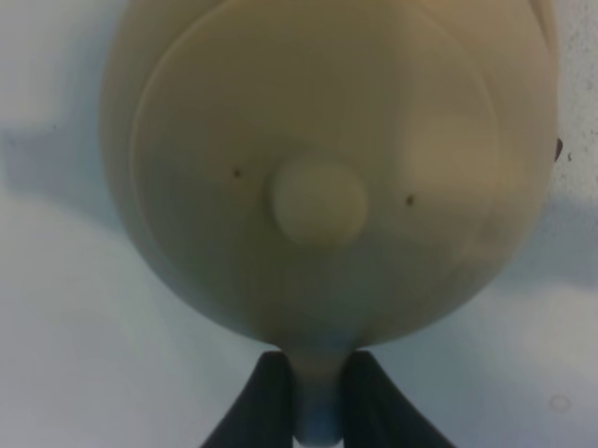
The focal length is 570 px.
> What's the depth of the spot at pixel (549, 328) in this frame? Give it in cm. Reply in plain English.
Looks like 17.5 cm.
> How far back from the lens is the spot at pixel (427, 363)? Give it in cm. Reply in plain English.
19.5 cm, roughly.
> Where along the depth axis is the spot at pixel (590, 294), counting from the camera? Give it in cm. Reply in plain English.
It's 16.7 cm away.
> Does the spot at pixel (589, 359) appear deeper in the image than the spot at pixel (597, 103)?
Yes
> Please compute the straight-line distance between the spot at pixel (427, 363) and the spot at pixel (549, 328). Give it in cm. Reply in plain English.
Approximately 4.1 cm.
> is the spot at pixel (500, 298) further away than 25 cm from cam
No
> How far back from the lens is the spot at pixel (576, 206)? Give it in cm. Reply in plain English.
Its depth is about 16.0 cm.
